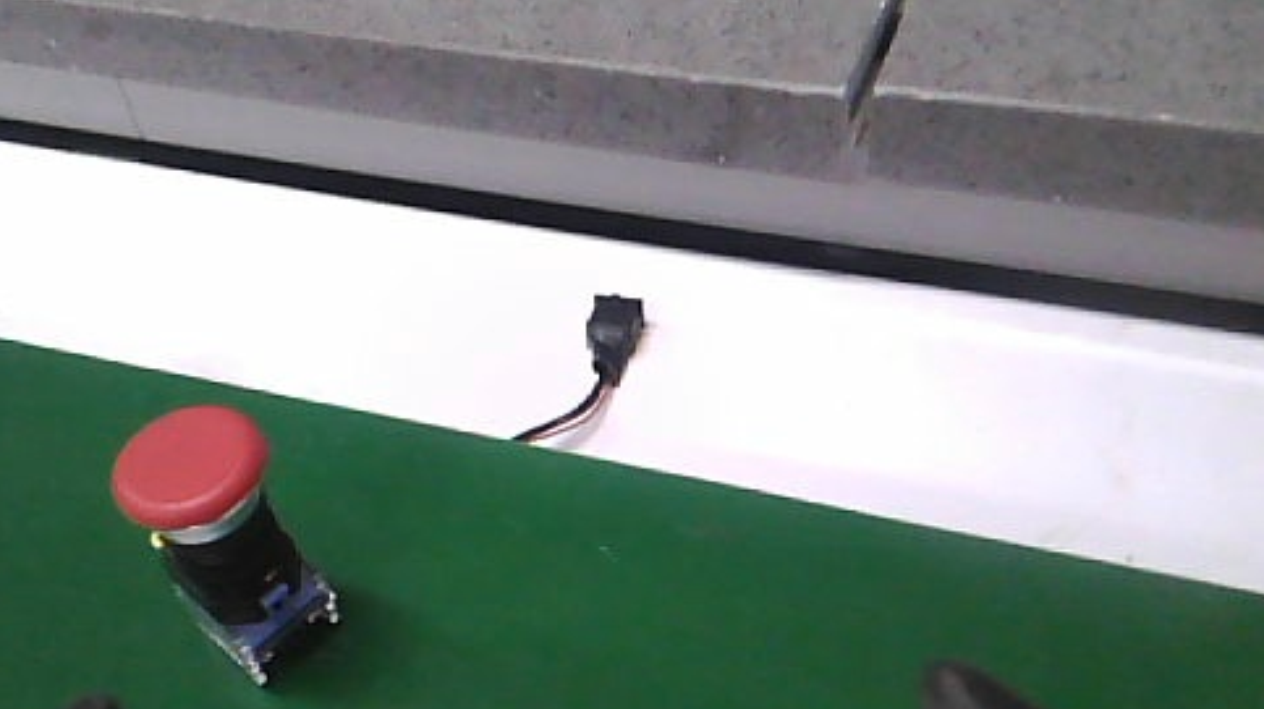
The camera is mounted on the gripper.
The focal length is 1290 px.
Side to side, the width of the red button is about 35 mm.
